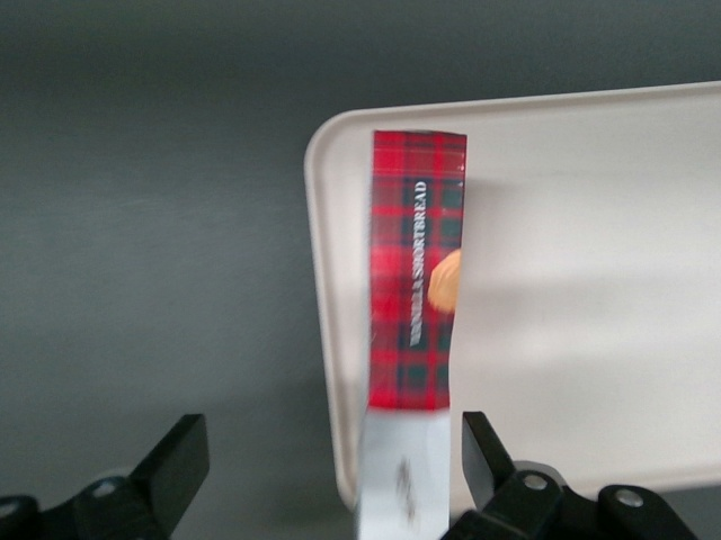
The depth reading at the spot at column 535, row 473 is 10.4 cm.
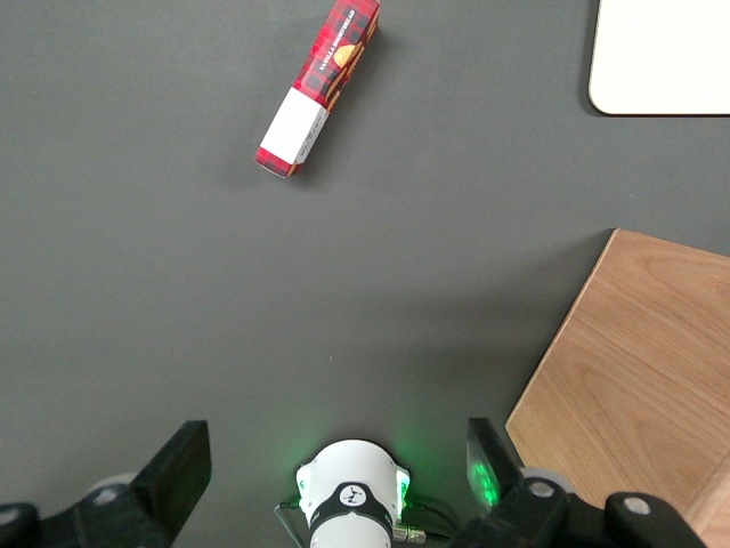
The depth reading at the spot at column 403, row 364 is 67.9 cm.
